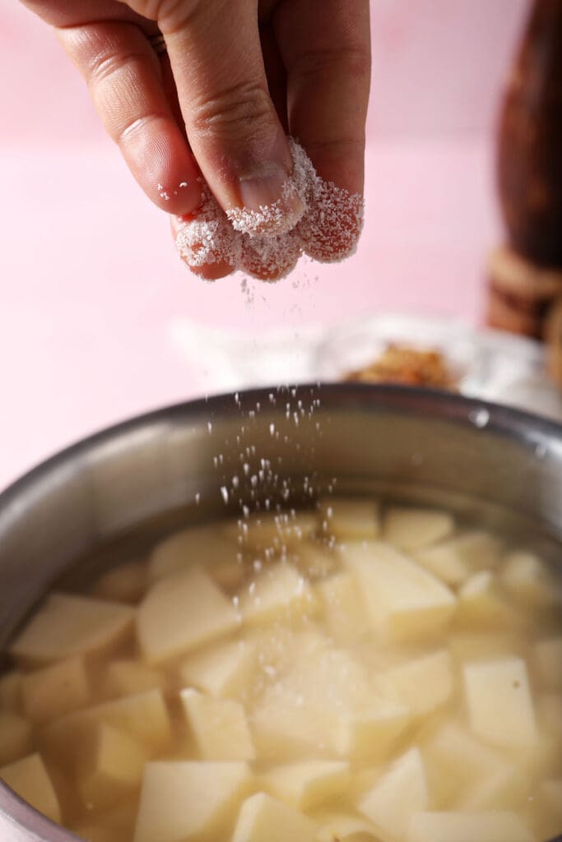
Work out how far the diced potato at [116, 714] is from the camera's viewpoint.
A) 85.0 cm
B) 43.6 cm

B)

